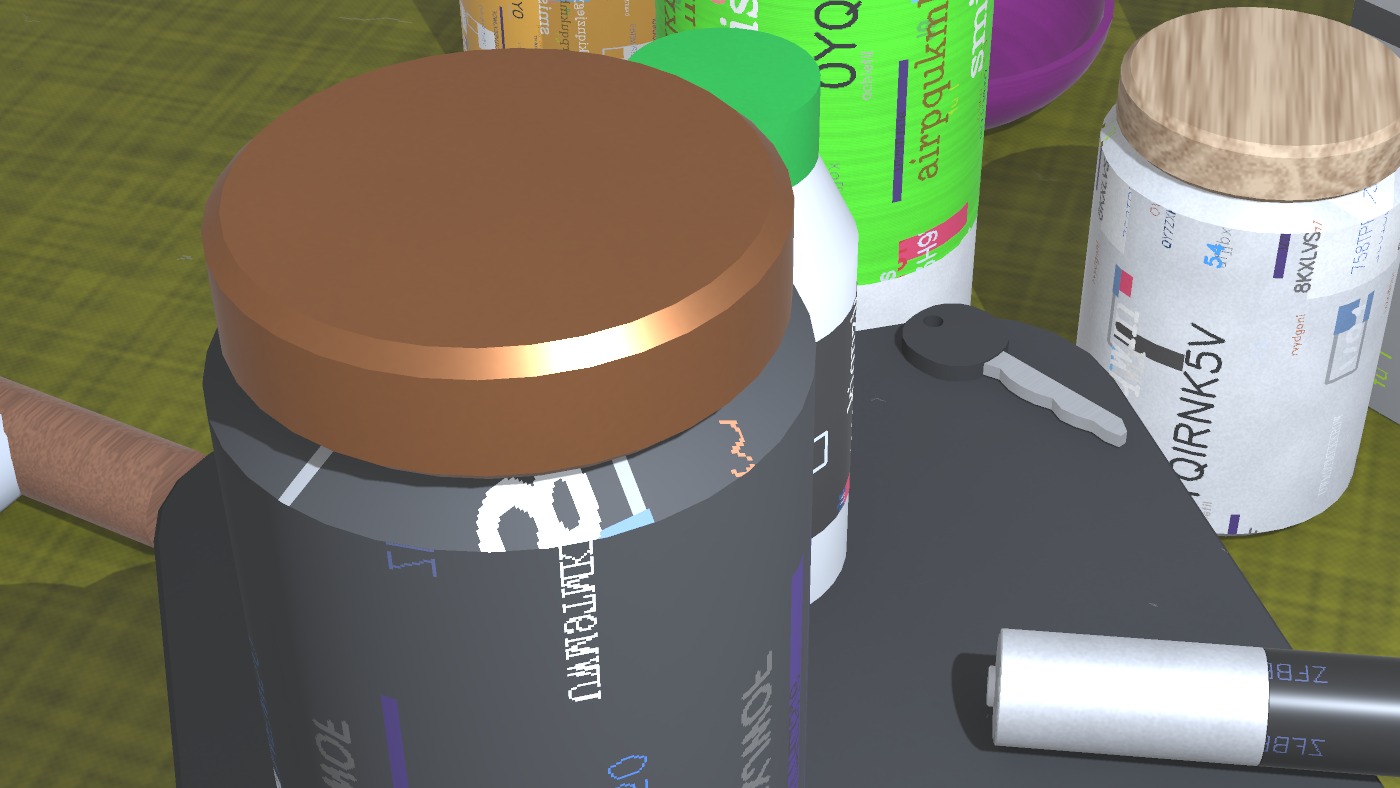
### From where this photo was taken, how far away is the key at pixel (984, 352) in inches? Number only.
16.9

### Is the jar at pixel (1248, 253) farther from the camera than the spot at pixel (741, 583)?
Yes

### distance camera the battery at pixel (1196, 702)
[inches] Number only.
13.3

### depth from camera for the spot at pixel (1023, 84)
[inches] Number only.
26.8

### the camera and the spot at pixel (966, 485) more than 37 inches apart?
No

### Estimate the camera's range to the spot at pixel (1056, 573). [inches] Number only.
15.1

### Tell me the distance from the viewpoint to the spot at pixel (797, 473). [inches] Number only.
8.9

